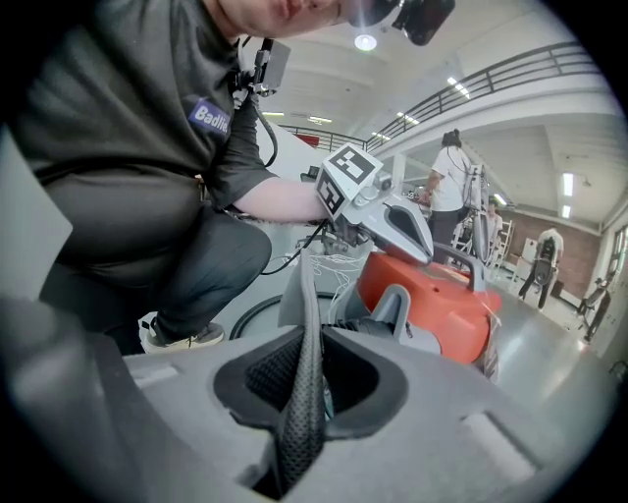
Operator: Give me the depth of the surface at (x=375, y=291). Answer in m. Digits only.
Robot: 0.176
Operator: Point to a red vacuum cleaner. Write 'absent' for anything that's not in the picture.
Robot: (x=443, y=294)
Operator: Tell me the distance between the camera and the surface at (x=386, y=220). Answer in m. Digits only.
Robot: 0.196
